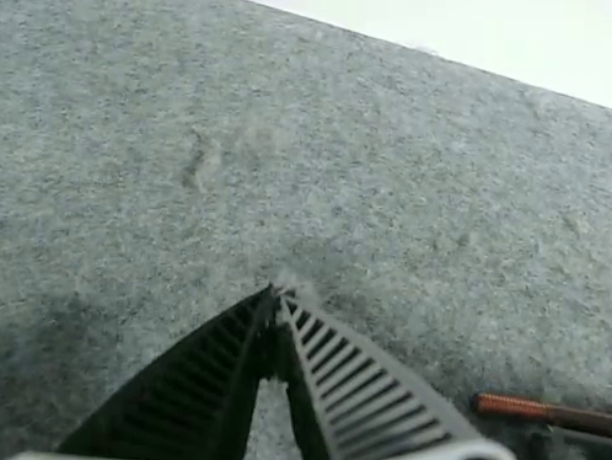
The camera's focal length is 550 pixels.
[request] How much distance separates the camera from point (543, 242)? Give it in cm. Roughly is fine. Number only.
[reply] 30
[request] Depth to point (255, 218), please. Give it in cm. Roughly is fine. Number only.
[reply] 27
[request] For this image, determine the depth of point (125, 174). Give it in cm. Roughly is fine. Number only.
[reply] 27
